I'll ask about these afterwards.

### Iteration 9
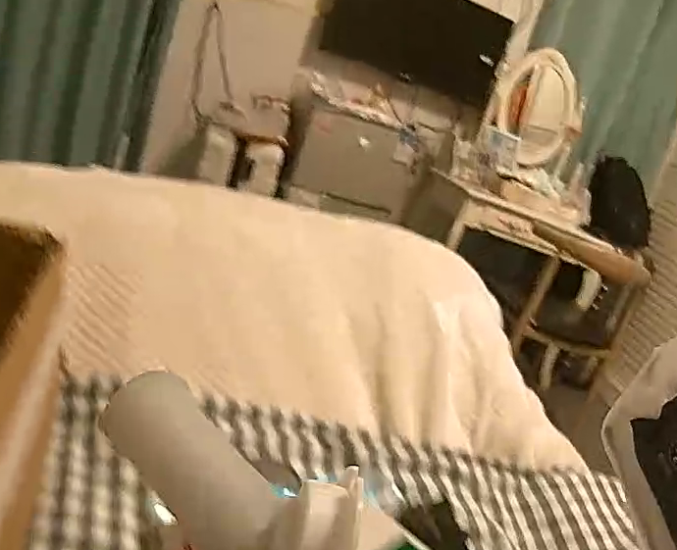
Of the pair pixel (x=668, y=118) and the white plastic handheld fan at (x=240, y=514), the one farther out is pixel (x=668, y=118).
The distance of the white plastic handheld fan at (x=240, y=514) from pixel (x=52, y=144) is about 2.4 meters.
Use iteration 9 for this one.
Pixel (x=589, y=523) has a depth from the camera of 0.5 meters.
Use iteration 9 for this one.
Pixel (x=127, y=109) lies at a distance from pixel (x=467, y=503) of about 2.2 meters.

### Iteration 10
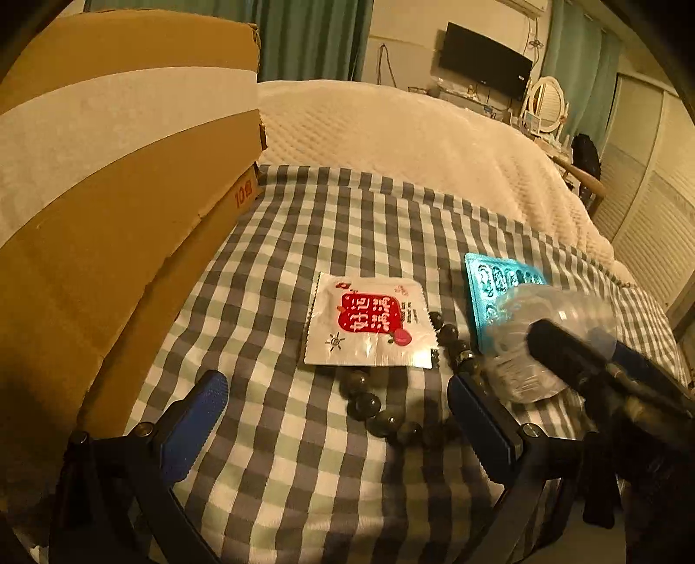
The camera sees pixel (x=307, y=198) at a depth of 0.2 meters.
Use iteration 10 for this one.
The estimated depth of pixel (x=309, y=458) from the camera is 0.1 meters.
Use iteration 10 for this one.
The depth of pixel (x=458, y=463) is 0.1 meters.
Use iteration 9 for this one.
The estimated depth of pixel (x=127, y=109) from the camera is 2.2 meters.
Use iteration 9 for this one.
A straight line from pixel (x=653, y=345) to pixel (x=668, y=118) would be 1.1 meters long.
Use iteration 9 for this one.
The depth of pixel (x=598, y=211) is 2.5 meters.
